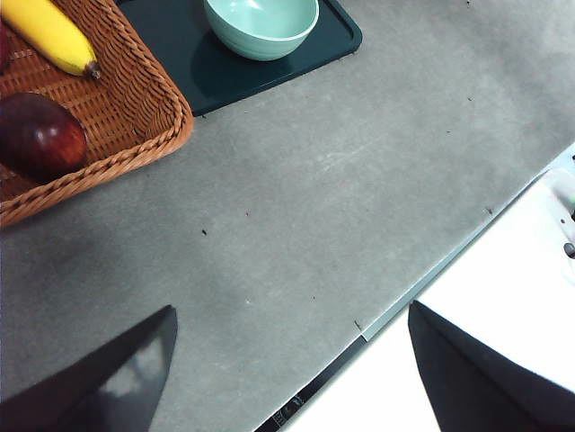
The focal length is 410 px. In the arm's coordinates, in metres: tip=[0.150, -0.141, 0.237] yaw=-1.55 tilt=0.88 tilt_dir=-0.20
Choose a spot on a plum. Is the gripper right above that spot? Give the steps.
Plum: pixel (40, 136)
Spot straight below the gripper: (223, 388)
Gap right in the image ≈ -0.144 m
Gap up in the image ≈ 0.148 m
Image right, in the arm's axes = (cos(yaw), sin(yaw)) = (cos(-1.55), sin(-1.55)) = (0.021, -1.000)
Image up, in the arm's axes = (-sin(yaw), cos(yaw)) = (1.000, 0.021)
Move = gap right · image right + gap up · image up = -0.144 · (0.021, -1.000) + 0.148 · (1.000, 0.021) = (0.145, 0.147) m
New position = tip + move = (0.150, -0.141) + (0.145, 0.147) = (0.295, 0.006) m
Length of the move = √(0.145² + 0.147²) = 0.206 m
Lined up (within 0.02 m)? 0.206 ≥ 0.02, so no
